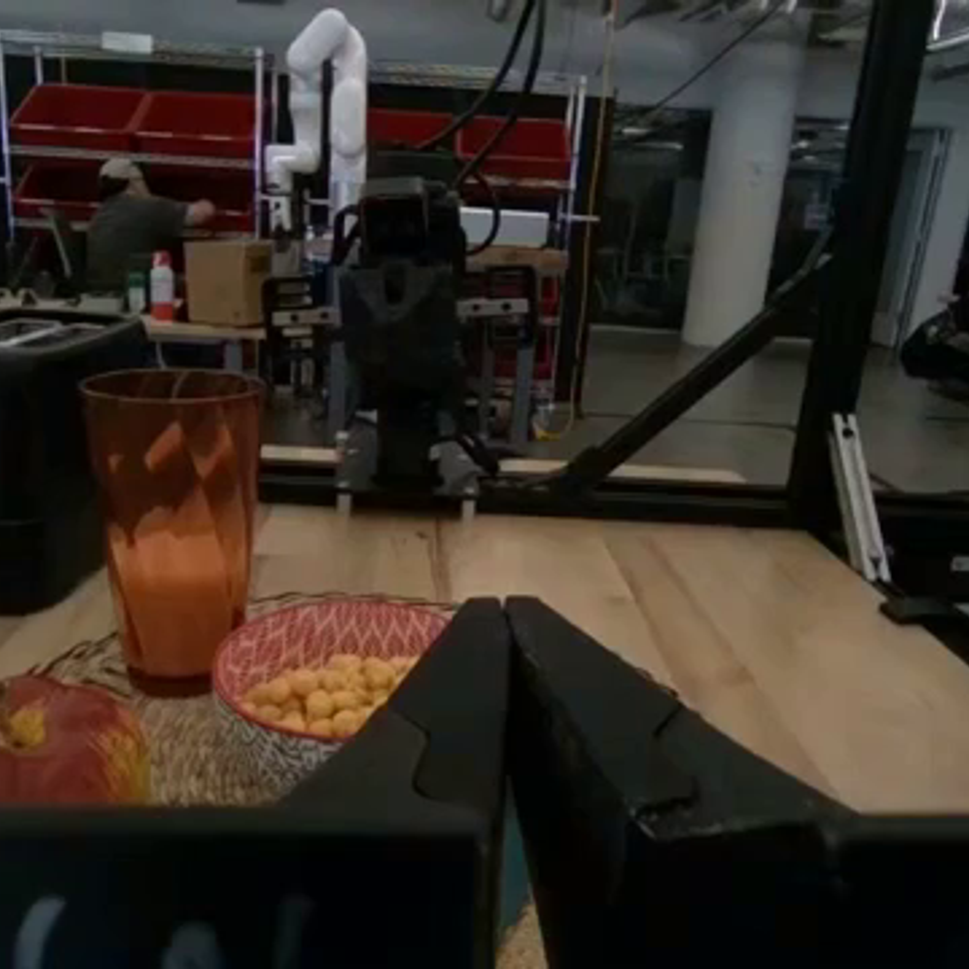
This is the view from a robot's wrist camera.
[request] How far should the hand move laterally to line up with the bowl at pixel column 362, row 628 in inches?
[reply] Left: 1.8 inches
[request] How far are the tips of the gripper jaws from the cup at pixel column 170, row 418 in inches?
[reply] 12.9 inches
[request] How far away along the pointing direction is the bowl at pixel column 362, row 628 from the gripper fingertips in inches?
[reply] 10.7 inches
